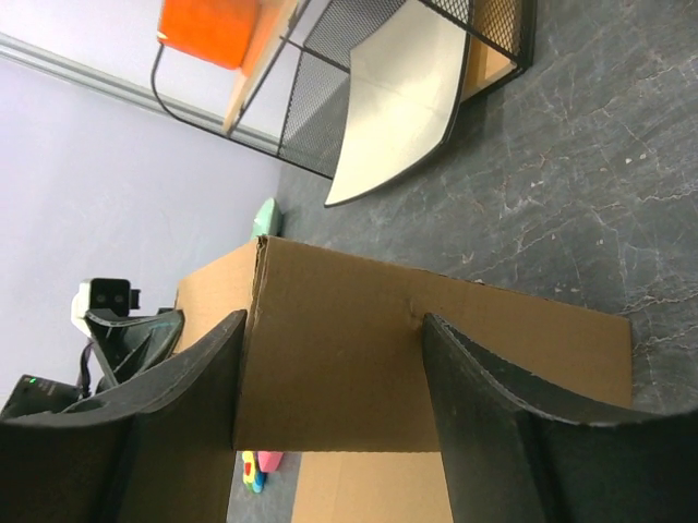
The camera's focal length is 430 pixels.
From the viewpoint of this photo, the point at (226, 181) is 0.91 metres away.
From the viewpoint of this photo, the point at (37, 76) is 0.77 metres away.
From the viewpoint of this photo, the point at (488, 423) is 0.07 metres away.
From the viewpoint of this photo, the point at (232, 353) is 0.10 metres away.
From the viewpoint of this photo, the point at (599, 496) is 0.04 metres away.
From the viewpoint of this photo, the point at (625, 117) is 0.23 metres away.
